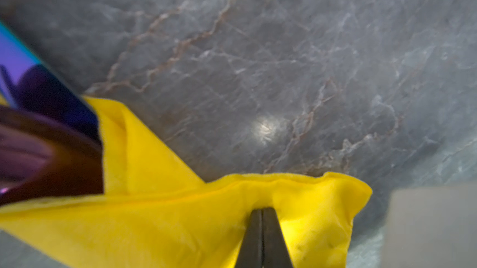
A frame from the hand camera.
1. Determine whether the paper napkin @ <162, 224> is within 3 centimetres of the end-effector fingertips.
nope
